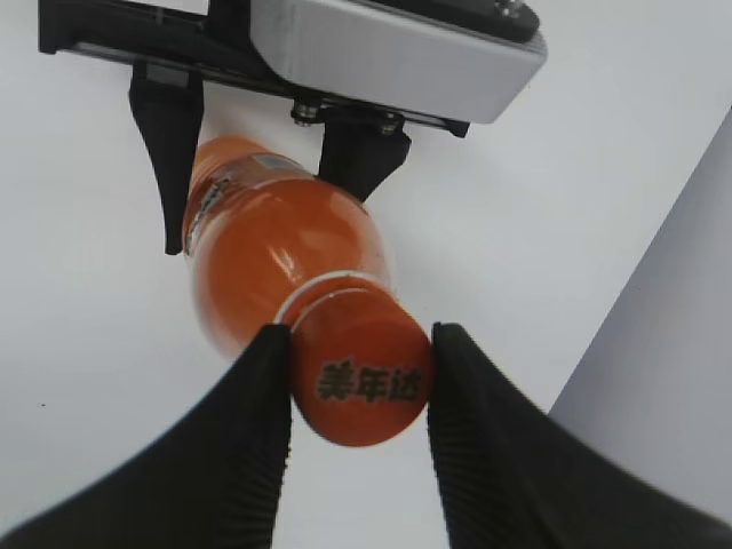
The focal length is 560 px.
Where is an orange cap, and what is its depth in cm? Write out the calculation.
Pixel: (361, 359)
Opposite edges: (362, 289), (362, 445)
Apparent span = 445 − 289 = 156 px
Real span ≈ 3.1 cm
Depth = focal length × real span / apparent span = 560 × 3.1 / 156 = 11.1 cm
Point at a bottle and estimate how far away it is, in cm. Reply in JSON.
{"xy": [286, 251], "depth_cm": 14.7}
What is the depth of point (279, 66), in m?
0.138
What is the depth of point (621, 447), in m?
0.519
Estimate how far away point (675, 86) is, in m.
0.442
